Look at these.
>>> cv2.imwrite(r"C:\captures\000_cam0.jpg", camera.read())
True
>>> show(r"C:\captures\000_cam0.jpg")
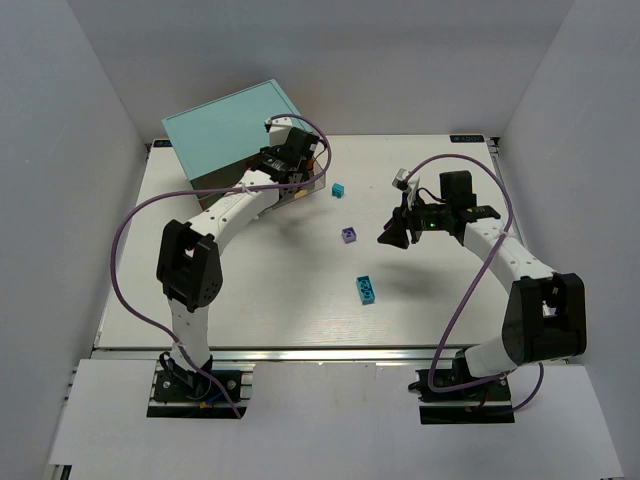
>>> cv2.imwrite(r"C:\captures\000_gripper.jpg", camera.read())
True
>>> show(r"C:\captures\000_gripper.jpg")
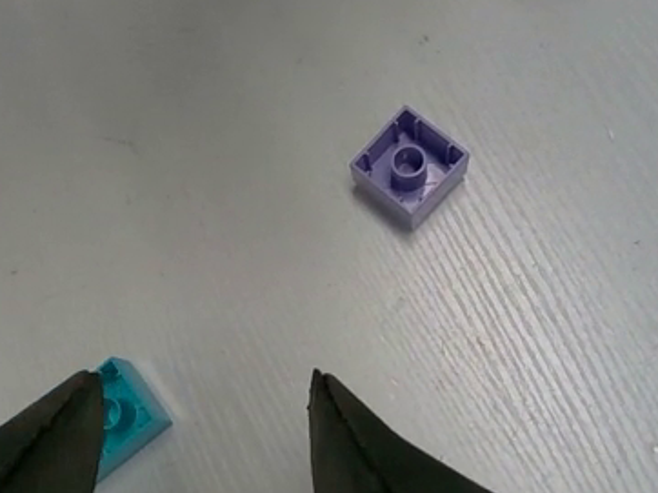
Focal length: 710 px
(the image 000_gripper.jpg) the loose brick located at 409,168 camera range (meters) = 0.293
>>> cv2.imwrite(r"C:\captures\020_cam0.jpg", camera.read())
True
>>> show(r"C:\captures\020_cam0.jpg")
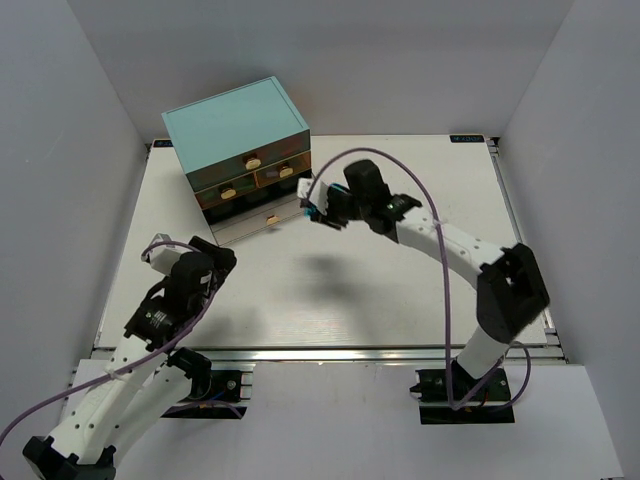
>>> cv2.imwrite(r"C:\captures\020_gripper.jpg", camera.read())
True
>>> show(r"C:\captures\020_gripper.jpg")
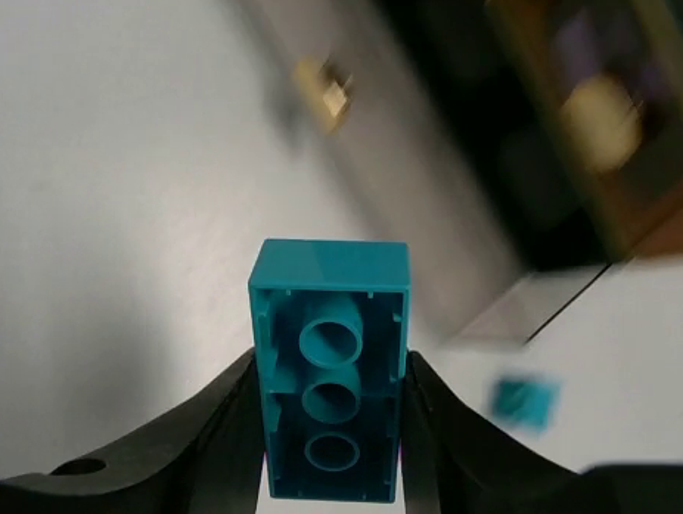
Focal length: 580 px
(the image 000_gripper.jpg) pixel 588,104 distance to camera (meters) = 0.298
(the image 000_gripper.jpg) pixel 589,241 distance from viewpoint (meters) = 0.284
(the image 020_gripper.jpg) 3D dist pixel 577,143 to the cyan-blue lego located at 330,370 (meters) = 0.219
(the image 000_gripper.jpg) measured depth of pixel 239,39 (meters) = 0.326
